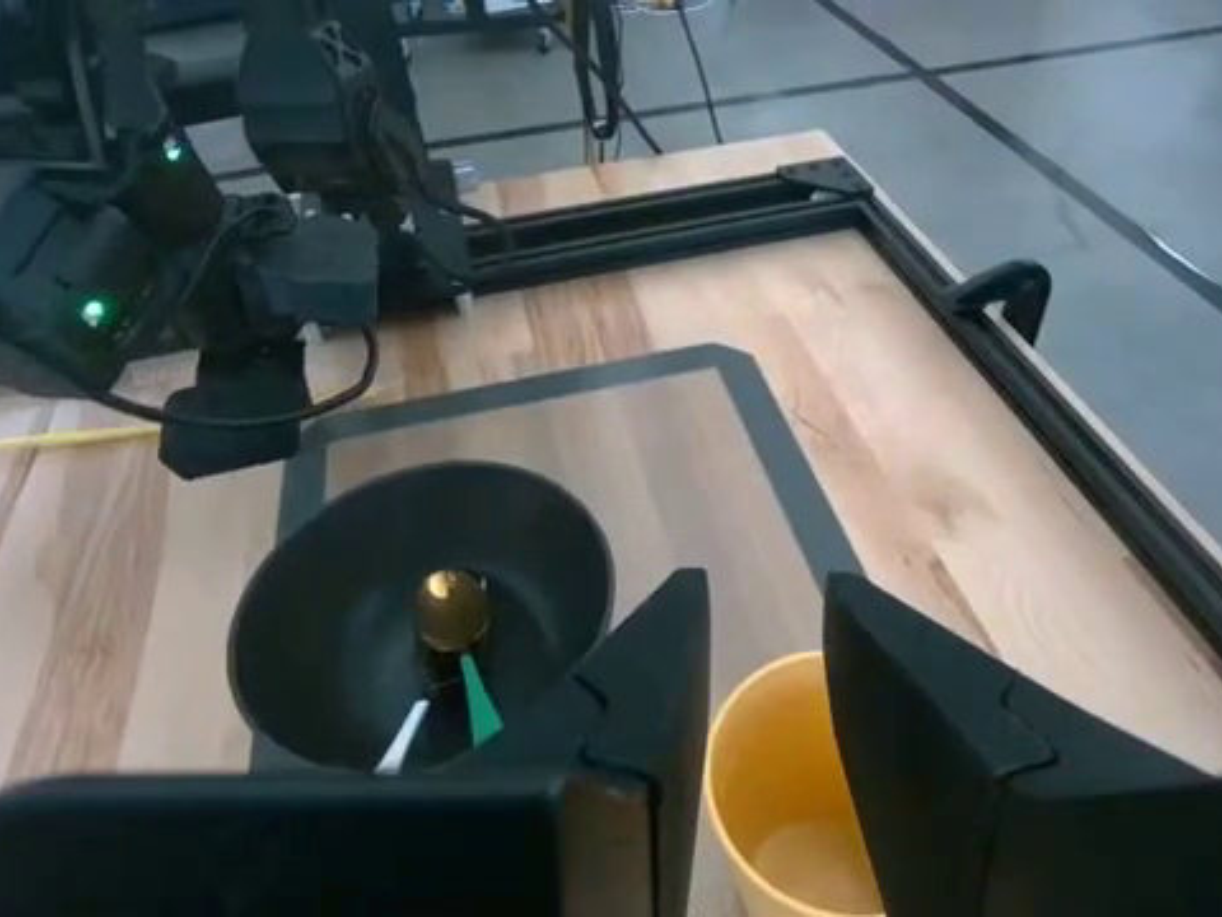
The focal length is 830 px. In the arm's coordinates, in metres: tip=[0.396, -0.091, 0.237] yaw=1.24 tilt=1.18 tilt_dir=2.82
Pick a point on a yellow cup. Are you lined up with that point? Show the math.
Yellow cup: at (775, 775)
Spot straight below the gripper: below the picture
Offset right in the picture ≈ 0.013 m
Offset up in the picture ≈ 0.073 m
Picture right, in the arm's axes = (cos(yaw), sin(yaw)) = (cos(1.24), sin(1.24)) = (0.325, 0.946)
Picture up, in the arm's axes = (-sin(yaw), cos(yaw)) = (-0.946, 0.325)
Move = offset right × picture right + offset up × picture up = 0.013 × (0.325, 0.946) + 0.073 × (-0.946, 0.325) = (-0.065, 0.036) m
Goal = tip + move = (0.396, -0.091) + (-0.065, 0.036) = (0.331, -0.055) m
Length of the move = √((-0.065)² + 0.036²) = 0.074 m
Lined up (within 0.02 m)? 0.074 ≥ 0.02, so no
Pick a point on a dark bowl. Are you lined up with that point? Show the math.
Dark bowl: at (334, 666)
Spot straight below the gripper: below the picture
Offset right in the picture ≈ -0.171 m
Offset up in the picture ≈ 0.134 m
Picture right, in the arm's axes = (cos(yaw), sin(yaw)) = (cos(1.24), sin(1.24)) = (0.325, 0.946)
Picture up, in the arm's axes = (-sin(yaw), cos(yaw)) = (-0.946, 0.325)
Move = offset right × picture right + offset up × picture up = -0.171 × (0.325, 0.946) + 0.134 × (-0.946, 0.325) = (-0.182, -0.118) m
Goal = tip + move = (0.396, -0.091) + (-0.182, -0.118) = (0.214, -0.209) m
Length of the move = √((-0.182)² + (-0.118)²) = 0.217 m
Lined up (within 0.02 m)? 0.217 ≥ 0.02, so no
